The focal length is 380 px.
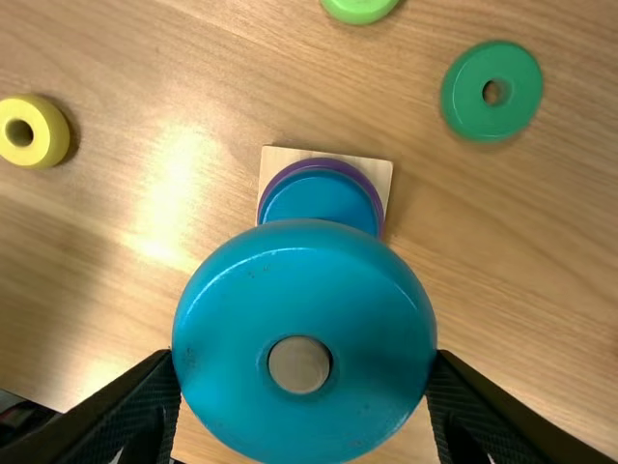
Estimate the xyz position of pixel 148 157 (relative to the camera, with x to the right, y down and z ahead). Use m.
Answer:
(-0.109, -0.054, 0.262)

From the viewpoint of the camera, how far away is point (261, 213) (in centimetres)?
21.0

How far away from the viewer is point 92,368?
31.2 centimetres

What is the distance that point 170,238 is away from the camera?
0.909ft

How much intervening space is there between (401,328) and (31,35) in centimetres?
30.2

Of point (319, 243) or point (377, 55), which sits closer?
point (319, 243)

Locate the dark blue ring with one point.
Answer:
(314, 201)

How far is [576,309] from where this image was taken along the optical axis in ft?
0.883

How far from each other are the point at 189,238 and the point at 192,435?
0.178m

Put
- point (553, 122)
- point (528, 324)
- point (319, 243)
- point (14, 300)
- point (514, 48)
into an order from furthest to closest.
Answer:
1. point (14, 300)
2. point (528, 324)
3. point (553, 122)
4. point (514, 48)
5. point (319, 243)

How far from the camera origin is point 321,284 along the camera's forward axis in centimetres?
8.0

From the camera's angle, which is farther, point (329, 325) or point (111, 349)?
point (111, 349)

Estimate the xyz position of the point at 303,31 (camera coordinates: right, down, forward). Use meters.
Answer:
(0.000, -0.127, 0.234)

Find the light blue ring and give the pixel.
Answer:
(299,262)

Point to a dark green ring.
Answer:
[492, 91]

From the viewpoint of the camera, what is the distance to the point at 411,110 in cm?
24.2

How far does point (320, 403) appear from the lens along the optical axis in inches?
3.42

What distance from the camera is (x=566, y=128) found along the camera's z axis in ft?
0.780

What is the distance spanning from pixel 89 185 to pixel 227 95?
12.2 cm

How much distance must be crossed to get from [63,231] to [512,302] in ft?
1.110
